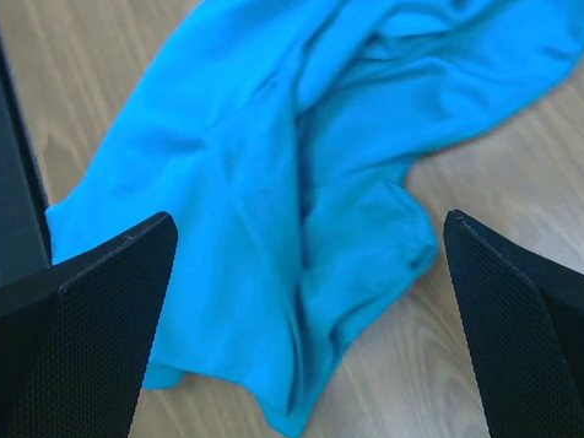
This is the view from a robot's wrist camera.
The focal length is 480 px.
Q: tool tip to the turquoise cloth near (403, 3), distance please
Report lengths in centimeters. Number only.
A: 13.0
